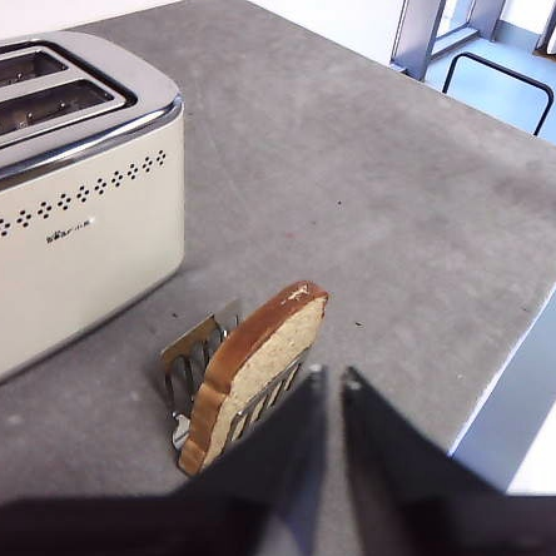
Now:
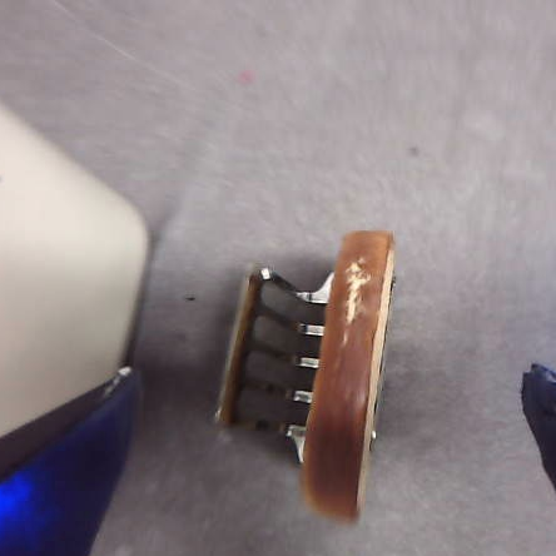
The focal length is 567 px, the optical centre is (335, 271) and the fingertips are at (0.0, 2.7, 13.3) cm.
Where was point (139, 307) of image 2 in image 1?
[139, 300]
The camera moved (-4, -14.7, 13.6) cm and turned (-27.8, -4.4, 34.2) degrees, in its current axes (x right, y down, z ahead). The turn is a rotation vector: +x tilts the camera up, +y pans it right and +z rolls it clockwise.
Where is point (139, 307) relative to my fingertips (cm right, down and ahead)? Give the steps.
Match in image 1: (139, 300)
Lens distortion: small
With the camera's turn undone = (139, 300) rotated by (27.8, 4.4, -34.2) degrees = (146, 130)
Parallax in y = 130 - 307 = -177 px
Pixels from centre = 130 - 271 = -141 px
Depth = (focal length · move down - pixels from centre · move ahead) / parallax = (567 · (-14.7) - (-141) · 13.6) / (-177) = (-8334.9 - (-1917.6)) / (-177) = -6417.3 / (-177) = 36.3 cm
Right of the camera = (x - centre x) · depth / focal length = (139 - 335) · 36.3 / 567 = -12.5 cm
Down from the camera = (y - centre y) · depth / focal length = (307 - 271) · 36.3 / 567 = 2.3 cm
Offset = (right, down, depth) - fingertips = (-12.5, 2.3, 36.3) - (0.0, 2.7, 13.3) = (-12.5, -0.4, 23.0) cm
Would closing now pinch that exact spot? no
